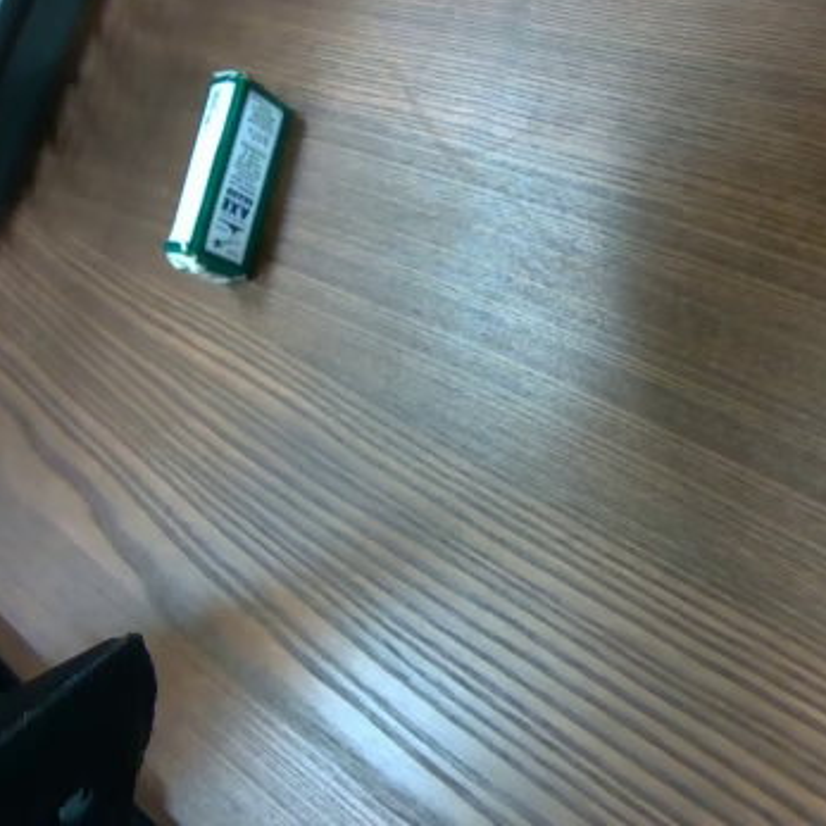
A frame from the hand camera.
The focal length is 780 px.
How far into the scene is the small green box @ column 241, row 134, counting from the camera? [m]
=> 0.378 m
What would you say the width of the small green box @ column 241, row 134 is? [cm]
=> 3.9 cm
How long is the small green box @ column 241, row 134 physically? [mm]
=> 100 mm
